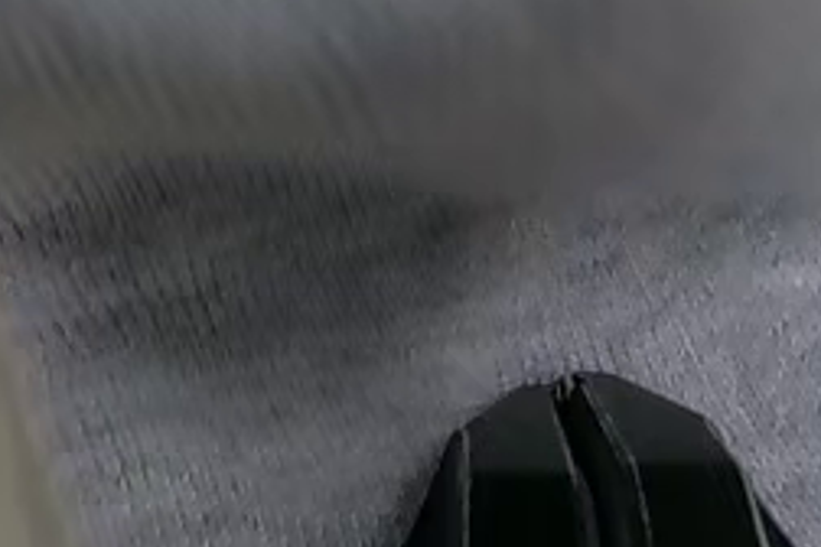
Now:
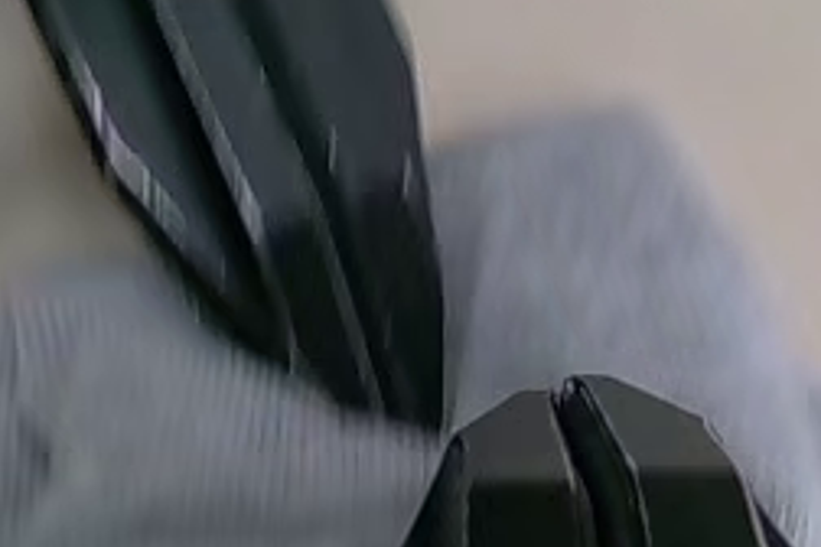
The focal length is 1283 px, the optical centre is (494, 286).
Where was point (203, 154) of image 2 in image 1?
moved
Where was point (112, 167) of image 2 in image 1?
moved
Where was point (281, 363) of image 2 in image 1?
moved
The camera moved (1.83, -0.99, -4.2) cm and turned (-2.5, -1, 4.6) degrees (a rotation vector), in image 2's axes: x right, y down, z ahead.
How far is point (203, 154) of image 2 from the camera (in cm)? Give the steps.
Match in image 1: it moved, so can't triangulate
Depth ≈ 11.3 cm
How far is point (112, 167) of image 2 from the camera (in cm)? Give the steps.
Match in image 1: it moved, so can't triangulate
Depth ≈ 11.1 cm
